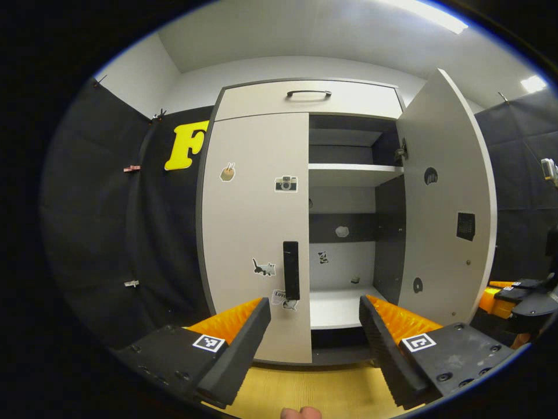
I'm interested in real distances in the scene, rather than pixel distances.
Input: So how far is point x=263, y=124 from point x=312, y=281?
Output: About 64.9 centimetres.
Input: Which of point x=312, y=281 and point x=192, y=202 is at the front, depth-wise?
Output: Point x=312, y=281.
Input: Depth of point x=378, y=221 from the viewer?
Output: About 60.8 centimetres.
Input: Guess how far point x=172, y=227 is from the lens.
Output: About 84.7 centimetres.
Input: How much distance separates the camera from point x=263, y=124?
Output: About 41.9 centimetres.
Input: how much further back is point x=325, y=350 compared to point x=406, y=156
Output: About 11.0 centimetres.
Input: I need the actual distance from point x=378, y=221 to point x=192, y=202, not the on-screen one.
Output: About 83.0 centimetres.
